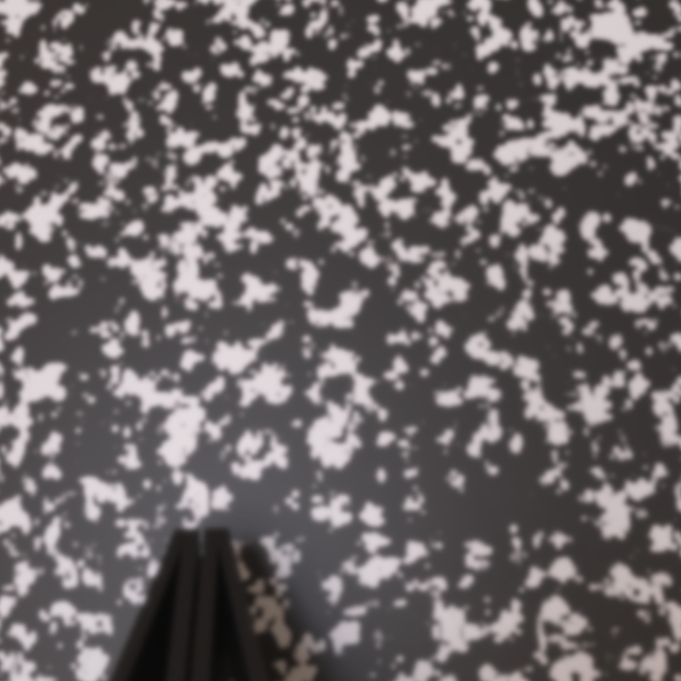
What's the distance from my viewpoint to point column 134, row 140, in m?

It's 0.145 m away.

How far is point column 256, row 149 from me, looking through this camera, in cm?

14.4 cm.

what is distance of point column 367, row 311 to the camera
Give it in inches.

Point column 367, row 311 sits about 5.4 in away.

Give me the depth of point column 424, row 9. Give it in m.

0.148 m.

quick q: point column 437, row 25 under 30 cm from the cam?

yes

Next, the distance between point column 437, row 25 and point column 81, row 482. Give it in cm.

Around 8.2 cm, point to point.

